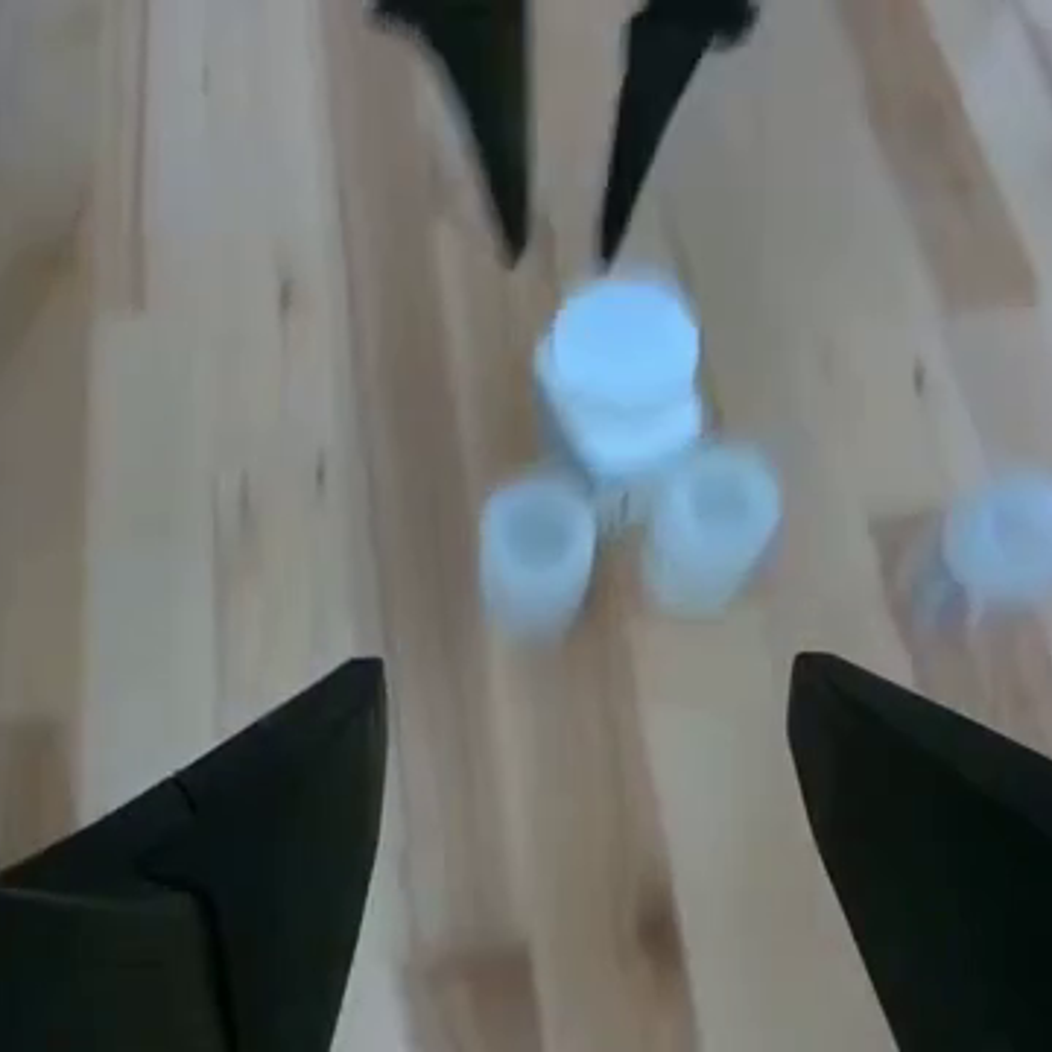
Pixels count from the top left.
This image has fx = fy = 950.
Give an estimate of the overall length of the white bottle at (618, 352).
approx. 61 mm
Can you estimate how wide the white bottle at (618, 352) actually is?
approx. 40 mm
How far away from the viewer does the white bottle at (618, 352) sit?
approx. 247 mm
